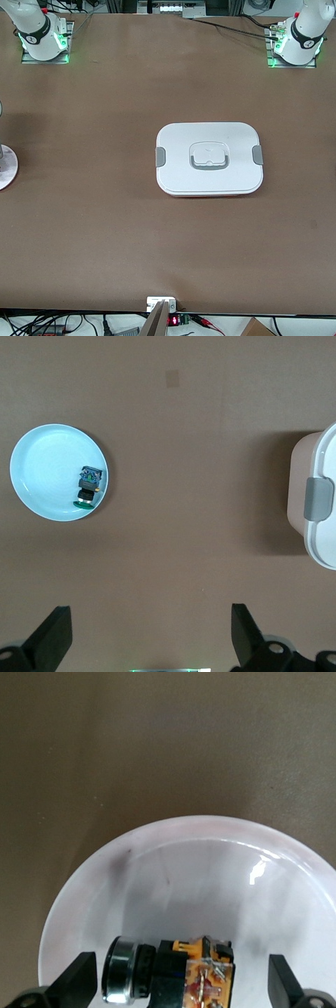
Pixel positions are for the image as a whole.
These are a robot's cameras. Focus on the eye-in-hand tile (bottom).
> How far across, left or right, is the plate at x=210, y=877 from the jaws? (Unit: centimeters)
Right by 1.4 centimeters
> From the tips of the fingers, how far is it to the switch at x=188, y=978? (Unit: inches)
0.7 inches
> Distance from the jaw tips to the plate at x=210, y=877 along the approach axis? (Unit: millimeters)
6 millimeters
